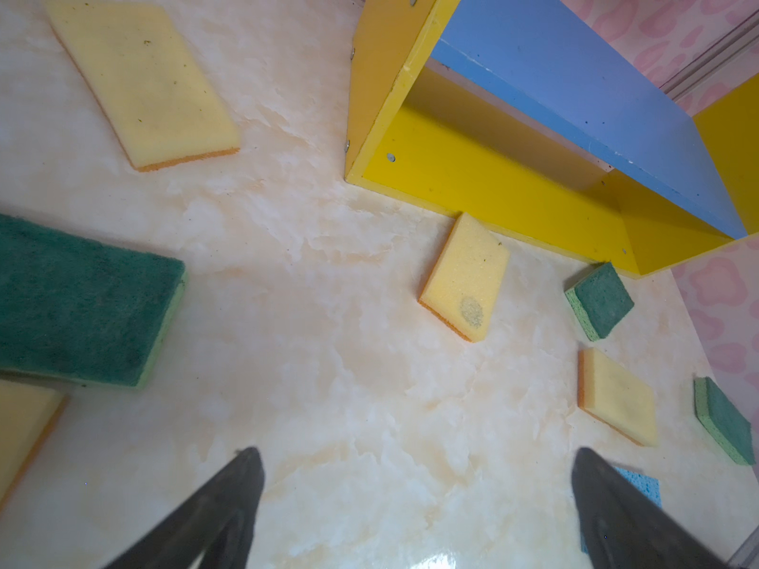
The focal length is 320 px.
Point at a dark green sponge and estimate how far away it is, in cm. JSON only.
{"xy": [73, 301], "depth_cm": 16.4}
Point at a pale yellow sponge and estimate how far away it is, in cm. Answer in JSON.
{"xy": [459, 295], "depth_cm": 29.8}
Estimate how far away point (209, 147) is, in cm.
23.4
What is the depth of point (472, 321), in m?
0.29
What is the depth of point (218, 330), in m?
0.21
